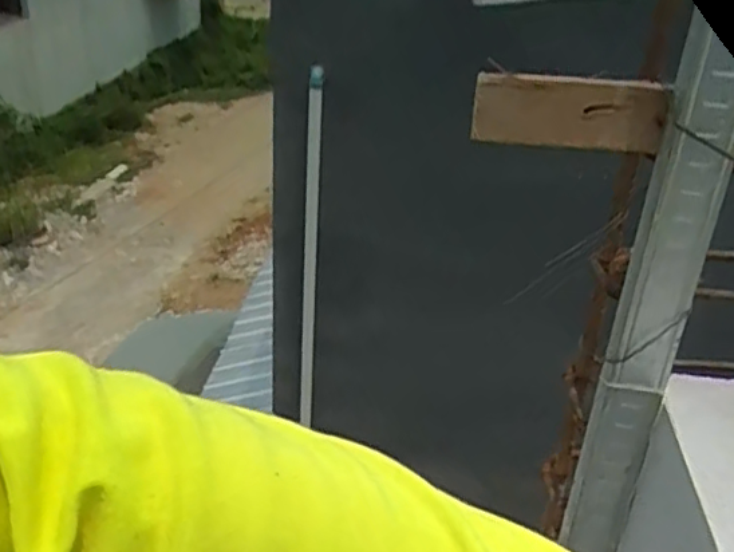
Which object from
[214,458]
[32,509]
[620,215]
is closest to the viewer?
[32,509]

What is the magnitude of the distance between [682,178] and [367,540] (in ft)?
0.928

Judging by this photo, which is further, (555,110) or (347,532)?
(555,110)

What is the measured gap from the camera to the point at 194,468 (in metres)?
0.200

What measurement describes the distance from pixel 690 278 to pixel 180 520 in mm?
333

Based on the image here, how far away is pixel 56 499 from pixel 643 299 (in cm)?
34.5

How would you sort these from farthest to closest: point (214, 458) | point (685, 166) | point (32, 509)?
point (685, 166) > point (214, 458) > point (32, 509)

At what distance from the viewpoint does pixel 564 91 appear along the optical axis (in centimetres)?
40.6

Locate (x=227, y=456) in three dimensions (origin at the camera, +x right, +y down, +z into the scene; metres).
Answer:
(-0.038, 0.048, 0.206)

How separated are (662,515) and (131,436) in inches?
16.34

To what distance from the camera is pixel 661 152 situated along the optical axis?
0.412 metres

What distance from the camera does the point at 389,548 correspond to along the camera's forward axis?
0.687 ft

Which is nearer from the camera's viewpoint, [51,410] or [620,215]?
[51,410]

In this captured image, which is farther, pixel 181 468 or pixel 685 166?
pixel 685 166

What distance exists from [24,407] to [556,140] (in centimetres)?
31.1

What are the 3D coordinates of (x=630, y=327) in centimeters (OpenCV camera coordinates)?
(15.3, 3.0, 44.5)

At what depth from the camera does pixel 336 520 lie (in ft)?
0.679

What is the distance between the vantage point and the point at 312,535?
7.98 inches

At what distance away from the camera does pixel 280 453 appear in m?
0.217

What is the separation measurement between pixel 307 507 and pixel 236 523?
0.020m

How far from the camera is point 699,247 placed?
1.372 ft

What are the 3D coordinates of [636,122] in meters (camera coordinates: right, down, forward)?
(0.145, -0.083, 0.412)

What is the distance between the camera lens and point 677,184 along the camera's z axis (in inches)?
15.87
